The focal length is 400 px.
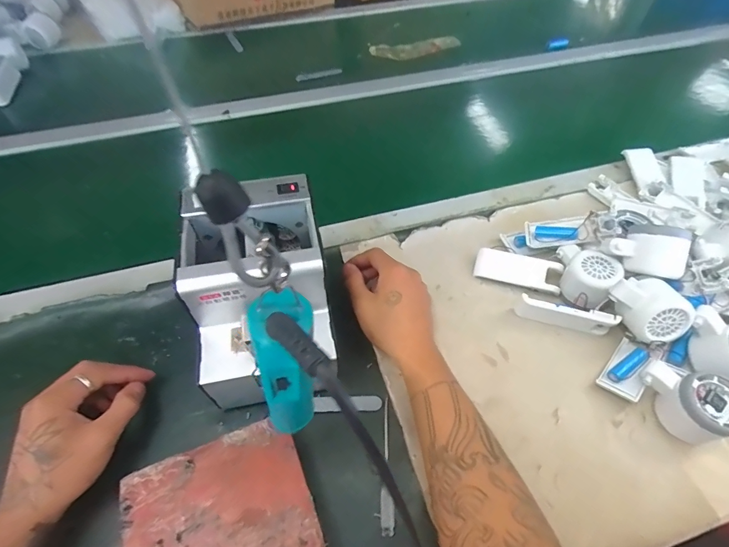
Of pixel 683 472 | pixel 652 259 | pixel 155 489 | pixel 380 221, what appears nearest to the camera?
pixel 155 489

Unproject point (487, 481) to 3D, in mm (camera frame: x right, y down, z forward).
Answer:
(96, 163, 316)

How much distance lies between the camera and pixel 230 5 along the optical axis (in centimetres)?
86.8

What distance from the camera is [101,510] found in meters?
0.35

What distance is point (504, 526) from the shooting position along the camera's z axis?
0.967 feet

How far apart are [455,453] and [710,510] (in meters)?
0.25

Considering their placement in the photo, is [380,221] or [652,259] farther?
[380,221]

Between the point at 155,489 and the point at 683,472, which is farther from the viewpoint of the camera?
the point at 683,472

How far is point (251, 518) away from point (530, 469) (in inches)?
10.04

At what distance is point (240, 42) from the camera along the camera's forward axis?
2.992 feet

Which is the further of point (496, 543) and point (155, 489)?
point (155, 489)

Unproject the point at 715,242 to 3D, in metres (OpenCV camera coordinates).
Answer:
(0.413, -0.036, 0.476)

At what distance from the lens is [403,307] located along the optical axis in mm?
413

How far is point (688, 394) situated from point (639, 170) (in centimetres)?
37.0

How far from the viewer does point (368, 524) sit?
0.36 meters

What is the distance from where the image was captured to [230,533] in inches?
12.60

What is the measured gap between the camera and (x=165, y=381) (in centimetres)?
41.8

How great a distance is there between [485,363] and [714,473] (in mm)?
229

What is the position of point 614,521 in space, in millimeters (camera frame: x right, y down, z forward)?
(221, 219, 356)

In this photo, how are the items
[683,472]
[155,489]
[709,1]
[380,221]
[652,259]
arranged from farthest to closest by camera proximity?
[709,1], [380,221], [652,259], [683,472], [155,489]

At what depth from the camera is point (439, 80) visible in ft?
3.12

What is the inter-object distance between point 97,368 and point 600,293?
0.53 meters

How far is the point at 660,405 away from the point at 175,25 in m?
1.22
